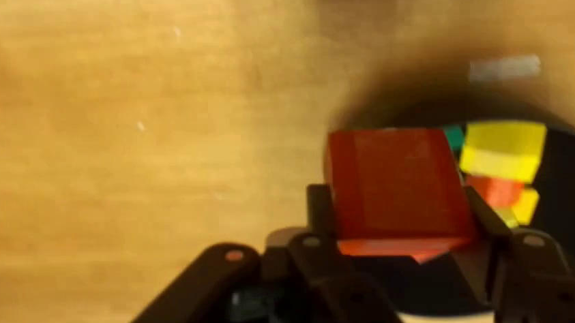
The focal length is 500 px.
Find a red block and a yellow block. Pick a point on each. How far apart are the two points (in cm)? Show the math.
Red block: pixel (402, 208), depth ≈ 14.9 cm
Yellow block: pixel (501, 153), depth ≈ 27.1 cm
Offset across the image ≈ 8.0 cm
Depth offset = 27.1 - 14.9 = 12.2 cm
Total distance = √(offset across the image² + depth offset²) = √(8.0² + 12.2²) = 14.6 cm
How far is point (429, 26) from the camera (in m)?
0.278
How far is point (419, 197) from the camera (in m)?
0.152
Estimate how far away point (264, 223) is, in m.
0.379
